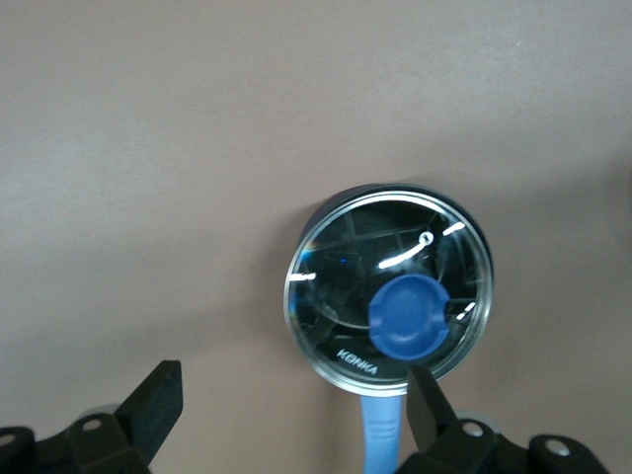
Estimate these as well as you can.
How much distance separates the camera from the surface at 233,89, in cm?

35.1 centimetres

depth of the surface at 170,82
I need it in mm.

346 millimetres

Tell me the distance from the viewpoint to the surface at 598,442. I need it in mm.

458 millimetres

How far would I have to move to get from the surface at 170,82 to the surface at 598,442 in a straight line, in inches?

24.5 inches

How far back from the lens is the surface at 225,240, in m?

0.380 metres

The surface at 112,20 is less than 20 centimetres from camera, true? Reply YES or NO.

NO

